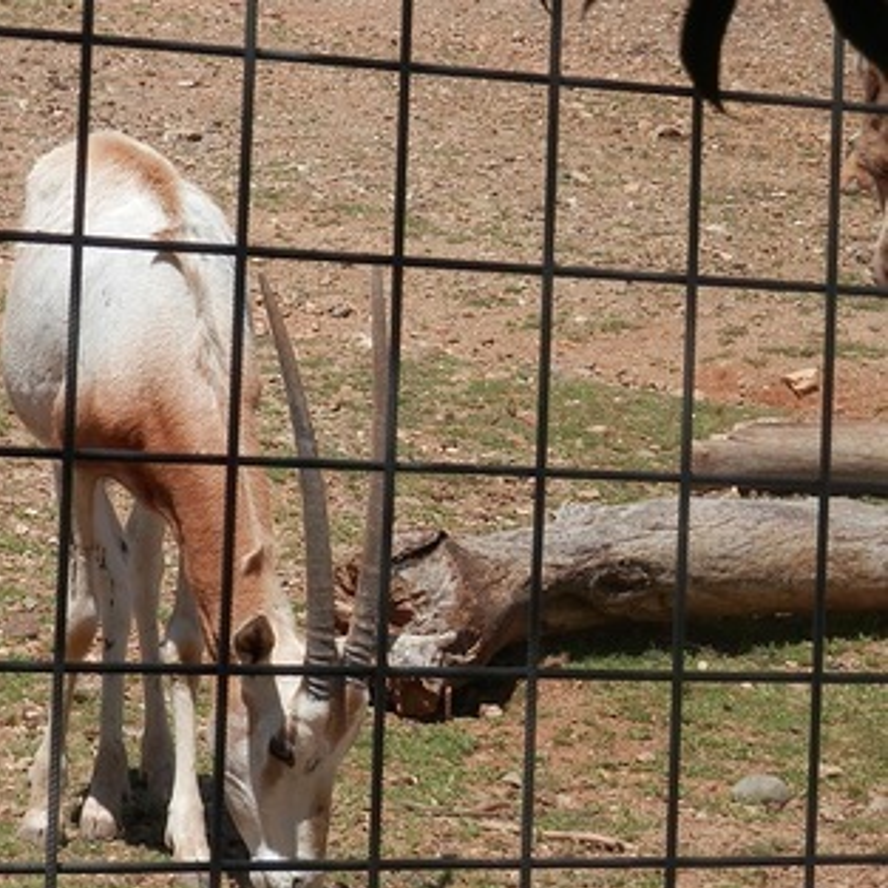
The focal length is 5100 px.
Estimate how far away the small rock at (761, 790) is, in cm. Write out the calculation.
Opposite edges: (731, 787), (792, 792)
Real size ≈ 19.1 cm
Apparent size = √((792 - 731)² + (792 - 787)²) = 61 px
Depth = focal length × real size / apparent size = 5100 × 19.1 / 61 = 1596.9 cm
